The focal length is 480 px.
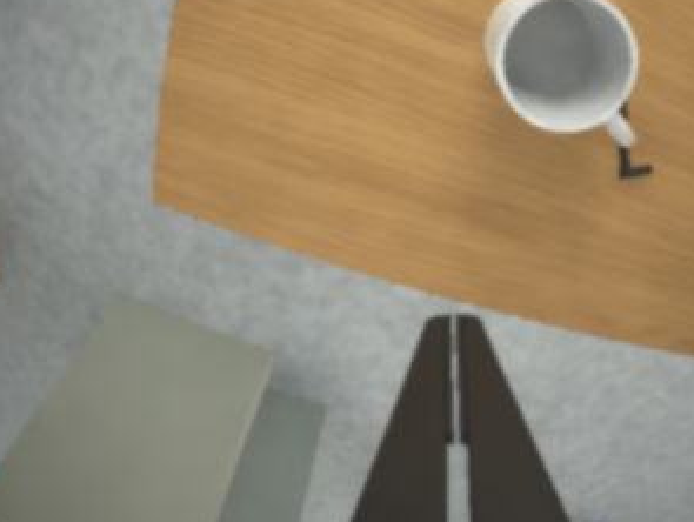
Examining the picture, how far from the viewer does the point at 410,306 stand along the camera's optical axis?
1439 mm

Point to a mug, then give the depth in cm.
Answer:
(563,59), 26.2 cm

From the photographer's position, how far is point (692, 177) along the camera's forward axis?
0.943 feet

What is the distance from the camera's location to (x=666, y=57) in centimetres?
24.6

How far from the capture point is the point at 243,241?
142.1 cm

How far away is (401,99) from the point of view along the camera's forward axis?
30.4cm

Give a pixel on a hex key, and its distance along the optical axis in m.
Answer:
(626, 154), 0.284 m

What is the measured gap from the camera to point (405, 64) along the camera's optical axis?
0.29m

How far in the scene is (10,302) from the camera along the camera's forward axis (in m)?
1.92

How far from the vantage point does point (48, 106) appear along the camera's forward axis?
4.302ft

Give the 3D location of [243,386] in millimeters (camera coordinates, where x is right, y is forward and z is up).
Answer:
(-342, 1498, -408)
